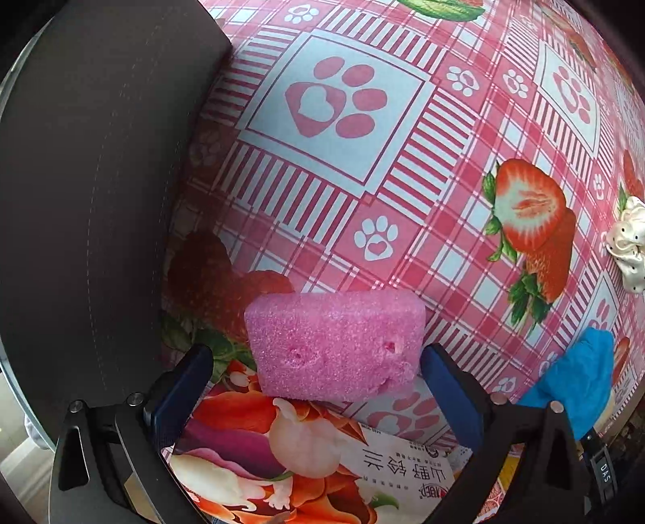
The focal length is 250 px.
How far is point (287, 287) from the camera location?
111 mm

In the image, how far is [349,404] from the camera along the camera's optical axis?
0.122 metres

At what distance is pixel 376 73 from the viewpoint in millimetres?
82

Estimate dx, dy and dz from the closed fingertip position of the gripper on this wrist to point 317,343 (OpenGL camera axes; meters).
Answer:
(0.001, 0.009, 0.039)

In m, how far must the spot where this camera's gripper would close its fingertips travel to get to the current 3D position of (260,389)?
0.040

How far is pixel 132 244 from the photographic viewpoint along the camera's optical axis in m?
0.087

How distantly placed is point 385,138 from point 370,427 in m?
0.147

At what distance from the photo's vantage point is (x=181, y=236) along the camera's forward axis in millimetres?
112

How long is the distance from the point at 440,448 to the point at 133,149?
23.6 cm

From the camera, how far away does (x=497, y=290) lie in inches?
3.82

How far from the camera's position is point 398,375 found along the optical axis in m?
0.092

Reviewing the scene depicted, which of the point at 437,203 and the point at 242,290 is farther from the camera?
the point at 242,290

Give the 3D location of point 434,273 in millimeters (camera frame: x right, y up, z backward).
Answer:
(52, 1, -100)

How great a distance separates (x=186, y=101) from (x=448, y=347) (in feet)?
0.567

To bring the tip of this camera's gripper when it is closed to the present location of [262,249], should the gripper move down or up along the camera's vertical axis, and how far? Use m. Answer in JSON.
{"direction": "up", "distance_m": 0.046}

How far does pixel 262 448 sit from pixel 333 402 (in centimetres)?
5.4

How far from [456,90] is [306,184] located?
3.46 inches

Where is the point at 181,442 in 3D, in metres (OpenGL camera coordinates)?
(-0.051, -0.063, -0.067)

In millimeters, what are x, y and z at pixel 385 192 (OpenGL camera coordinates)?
(29, 34, -96)

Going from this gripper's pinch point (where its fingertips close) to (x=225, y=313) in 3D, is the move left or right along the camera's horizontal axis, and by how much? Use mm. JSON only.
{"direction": "left", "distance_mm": 45}

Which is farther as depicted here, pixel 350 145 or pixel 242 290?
pixel 242 290

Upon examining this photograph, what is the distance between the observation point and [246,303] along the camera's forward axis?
11.5cm

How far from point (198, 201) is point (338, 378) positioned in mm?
103

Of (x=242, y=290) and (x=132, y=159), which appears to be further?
(x=242, y=290)

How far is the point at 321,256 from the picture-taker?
0.105 m
